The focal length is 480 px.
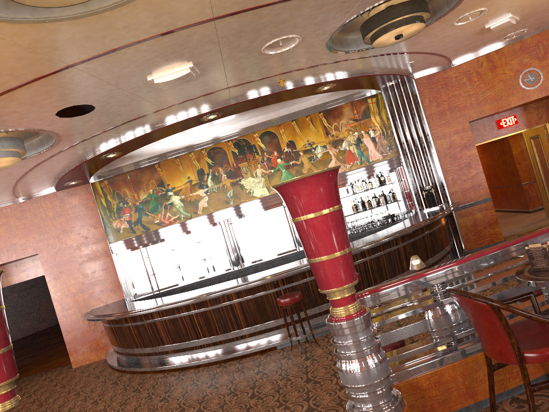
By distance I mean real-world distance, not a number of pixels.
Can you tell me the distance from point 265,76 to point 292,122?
3499mm

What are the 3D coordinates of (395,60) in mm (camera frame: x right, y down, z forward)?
(1925, -2404, 7536)

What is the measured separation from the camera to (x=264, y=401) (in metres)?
5.03

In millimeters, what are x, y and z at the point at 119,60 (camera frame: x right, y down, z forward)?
(-1406, -1379, 4323)

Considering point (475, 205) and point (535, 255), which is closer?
point (535, 255)

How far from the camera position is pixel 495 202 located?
13555 mm

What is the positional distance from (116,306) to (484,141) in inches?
312

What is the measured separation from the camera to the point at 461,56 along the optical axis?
28.7ft

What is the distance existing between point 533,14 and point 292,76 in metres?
3.91

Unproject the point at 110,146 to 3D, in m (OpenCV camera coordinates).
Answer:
(-2.54, -1.03, 7.36)

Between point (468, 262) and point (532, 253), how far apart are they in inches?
14.0

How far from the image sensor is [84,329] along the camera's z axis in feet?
31.8

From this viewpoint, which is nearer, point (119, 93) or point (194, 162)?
point (119, 93)

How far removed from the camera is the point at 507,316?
295cm

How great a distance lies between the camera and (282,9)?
428 centimetres

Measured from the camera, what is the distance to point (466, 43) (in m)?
7.82

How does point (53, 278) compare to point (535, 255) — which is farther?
point (53, 278)

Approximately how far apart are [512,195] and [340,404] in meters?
9.95

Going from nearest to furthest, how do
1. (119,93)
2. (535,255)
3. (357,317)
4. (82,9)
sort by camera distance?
(357,317) → (535,255) → (82,9) → (119,93)

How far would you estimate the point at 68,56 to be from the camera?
393 cm

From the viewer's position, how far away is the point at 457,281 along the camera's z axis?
299cm

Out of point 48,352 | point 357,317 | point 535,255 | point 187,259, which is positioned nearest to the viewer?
point 357,317

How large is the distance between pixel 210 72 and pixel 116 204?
17.6 ft
